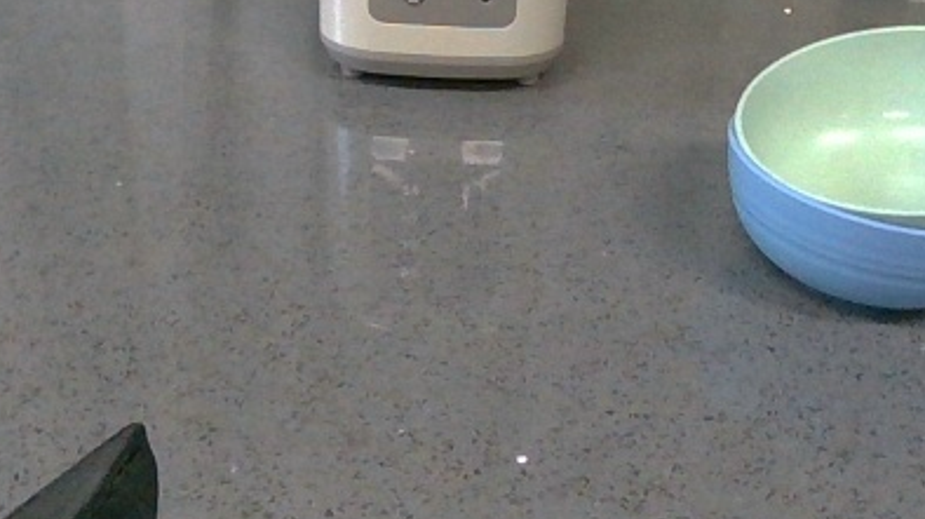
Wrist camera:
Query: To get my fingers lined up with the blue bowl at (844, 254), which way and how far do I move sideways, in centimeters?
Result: The side-to-side move that centers the gripper on the blue bowl at (844, 254) is 14.5 centimetres right.
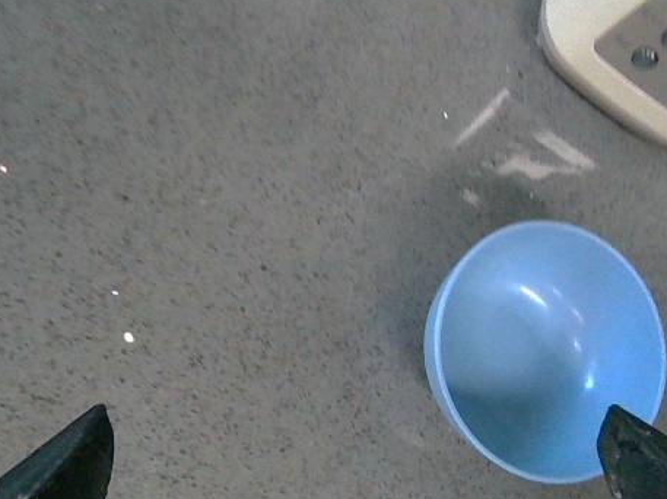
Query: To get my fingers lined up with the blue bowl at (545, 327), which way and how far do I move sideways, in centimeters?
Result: The side-to-side move that centers the gripper on the blue bowl is 13.5 centimetres right.
